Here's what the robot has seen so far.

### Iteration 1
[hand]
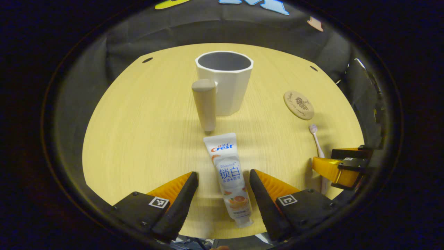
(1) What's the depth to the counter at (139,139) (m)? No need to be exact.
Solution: 0.17
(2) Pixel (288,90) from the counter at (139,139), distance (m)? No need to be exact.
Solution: 0.39

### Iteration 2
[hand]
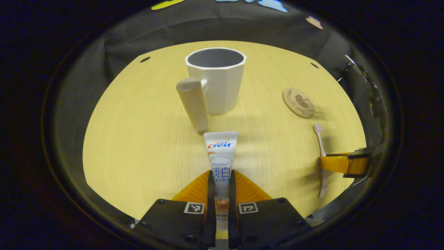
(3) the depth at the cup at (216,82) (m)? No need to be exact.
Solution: 0.12
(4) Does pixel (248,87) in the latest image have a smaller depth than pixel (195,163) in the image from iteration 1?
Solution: no
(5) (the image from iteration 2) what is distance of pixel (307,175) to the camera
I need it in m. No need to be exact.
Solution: 0.14
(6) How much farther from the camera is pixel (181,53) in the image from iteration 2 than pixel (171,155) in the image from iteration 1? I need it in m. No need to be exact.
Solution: 0.17
